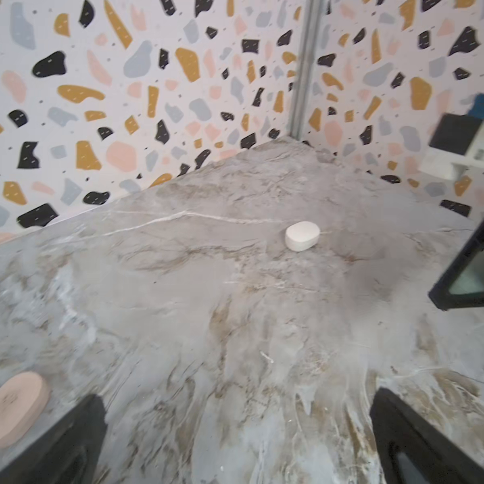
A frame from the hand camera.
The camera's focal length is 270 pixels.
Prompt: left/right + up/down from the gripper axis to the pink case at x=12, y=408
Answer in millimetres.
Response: The alignment correction needed for the pink case at x=12, y=408 in the gripper's own frame is 202 millimeters to the left and 139 millimeters down.

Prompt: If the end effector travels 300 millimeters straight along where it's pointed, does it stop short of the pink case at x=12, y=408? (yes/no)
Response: no

